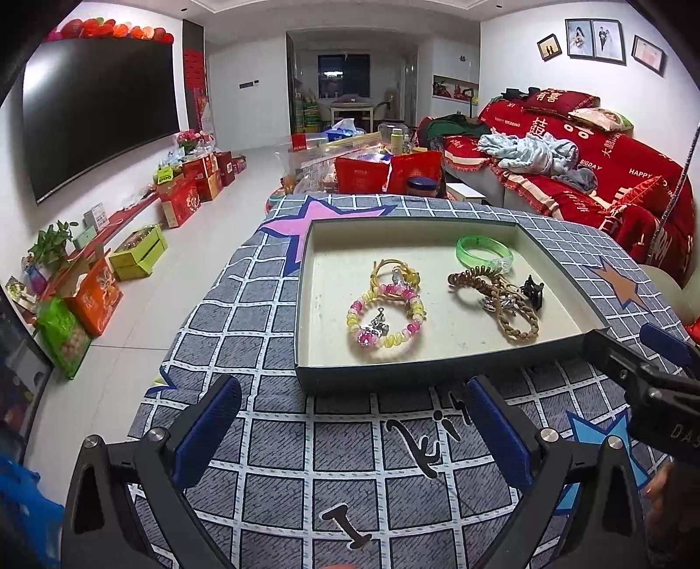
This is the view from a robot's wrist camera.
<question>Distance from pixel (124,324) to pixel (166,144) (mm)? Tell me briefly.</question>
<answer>Approximately 2077 mm.</answer>
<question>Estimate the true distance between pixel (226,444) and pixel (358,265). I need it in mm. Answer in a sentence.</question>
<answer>I get 216 mm.</answer>
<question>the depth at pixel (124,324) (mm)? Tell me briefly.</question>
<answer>Around 967 mm.</answer>
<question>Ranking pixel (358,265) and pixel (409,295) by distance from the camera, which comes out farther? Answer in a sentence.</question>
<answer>Pixel (358,265) is the farther one.</answer>
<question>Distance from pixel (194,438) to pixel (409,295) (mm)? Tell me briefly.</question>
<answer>Around 198 mm.</answer>
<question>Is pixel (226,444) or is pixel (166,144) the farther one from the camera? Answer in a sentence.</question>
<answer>Pixel (166,144) is farther.</answer>
